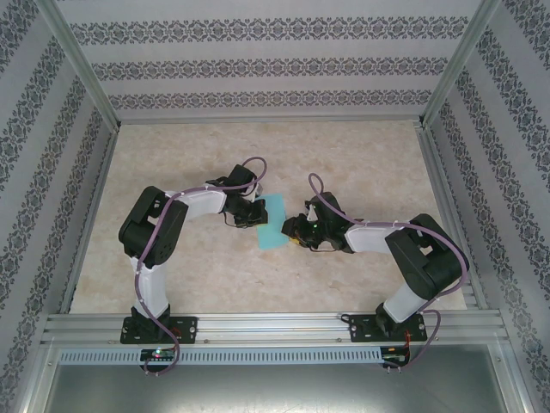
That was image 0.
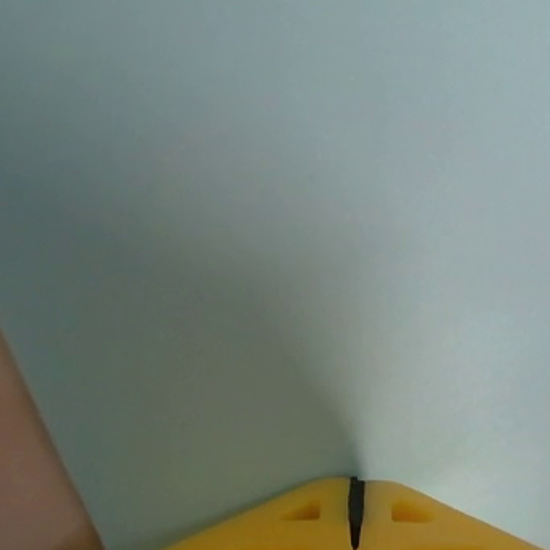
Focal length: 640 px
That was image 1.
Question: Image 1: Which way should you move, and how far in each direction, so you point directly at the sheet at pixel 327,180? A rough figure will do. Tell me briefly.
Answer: 0.00m to the left and 0.05m up to line up with the sheet at pixel 327,180.

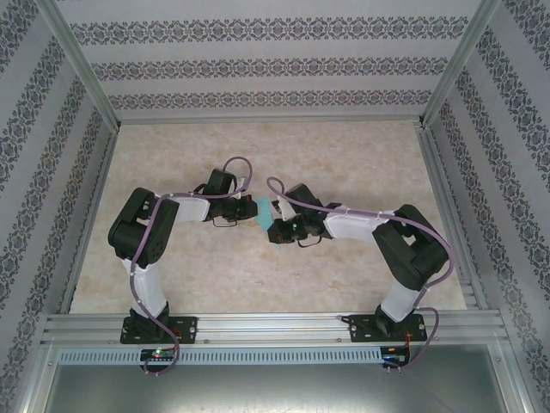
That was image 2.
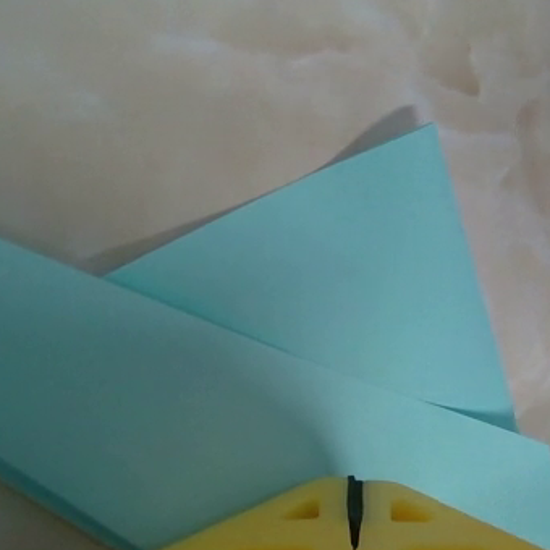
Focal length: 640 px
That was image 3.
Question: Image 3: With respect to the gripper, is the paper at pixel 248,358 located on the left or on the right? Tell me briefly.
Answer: Left, as far as I can tell.

